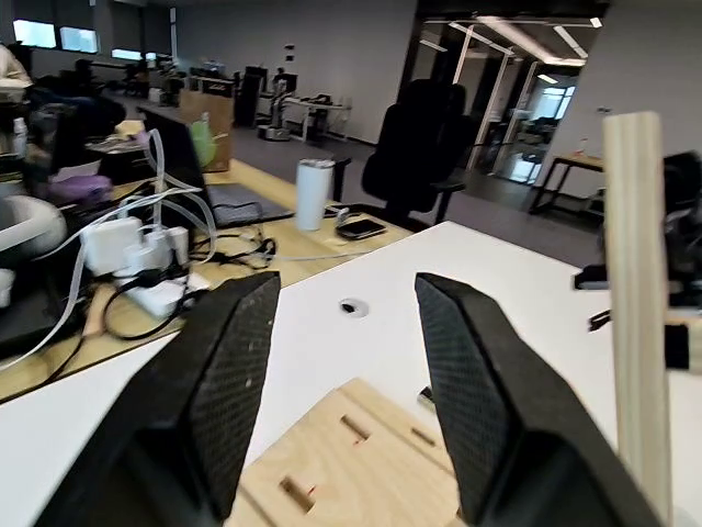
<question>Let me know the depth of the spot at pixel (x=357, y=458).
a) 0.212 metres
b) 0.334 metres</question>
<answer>b</answer>
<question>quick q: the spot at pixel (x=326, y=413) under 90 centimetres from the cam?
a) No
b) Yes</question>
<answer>b</answer>
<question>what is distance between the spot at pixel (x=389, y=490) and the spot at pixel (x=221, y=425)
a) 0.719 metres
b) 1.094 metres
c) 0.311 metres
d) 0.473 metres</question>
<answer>c</answer>
